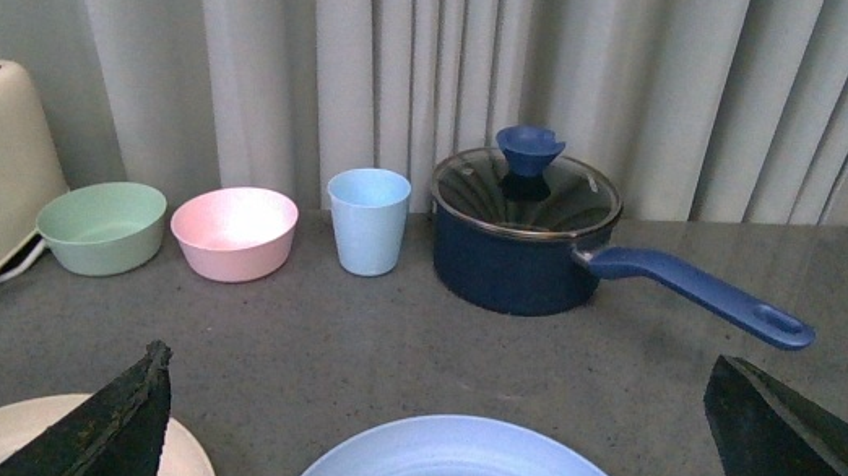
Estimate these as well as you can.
**Need the left-right offset of the long handle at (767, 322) wrt the fingertips. Report lengths in inches. No need to be exact.**
9 in right to line up with the long handle.

**find the forward offset of the long handle from the fingertips along the gripper's pointing direction
Report lengths in inches. No need to be exact.**
About 10 in.

